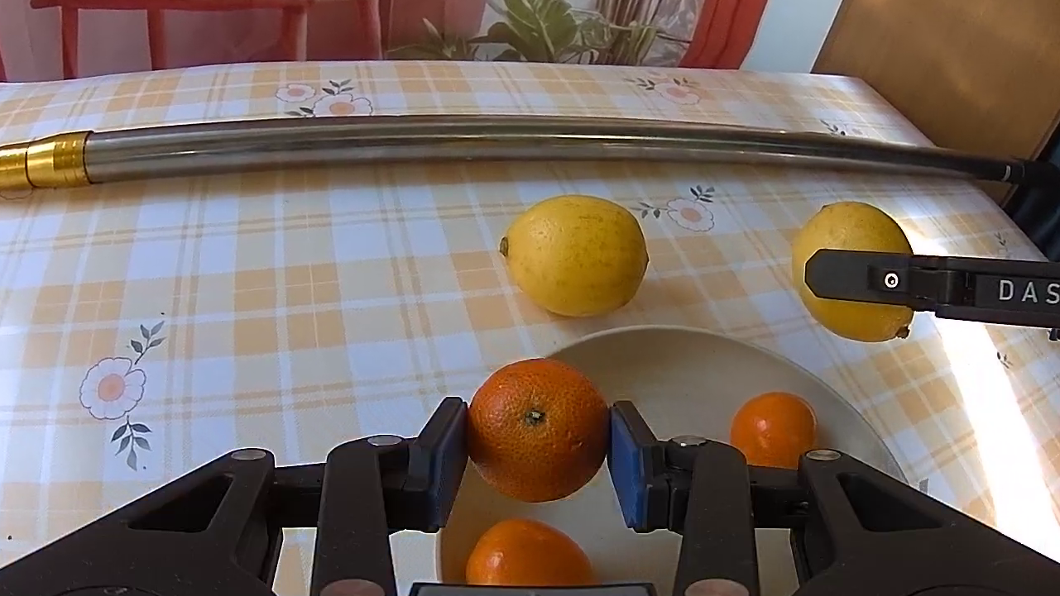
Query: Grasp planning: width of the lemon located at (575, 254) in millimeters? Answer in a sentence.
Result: It measures about 60 mm.
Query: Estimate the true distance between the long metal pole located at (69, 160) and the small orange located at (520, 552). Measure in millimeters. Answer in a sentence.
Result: It's about 301 mm.
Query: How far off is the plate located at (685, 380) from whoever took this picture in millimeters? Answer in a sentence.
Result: That's 259 mm.
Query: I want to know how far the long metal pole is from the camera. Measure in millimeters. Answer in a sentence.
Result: The camera is 264 mm from the long metal pole.
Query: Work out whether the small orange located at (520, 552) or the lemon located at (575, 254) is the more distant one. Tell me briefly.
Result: Farther: the lemon
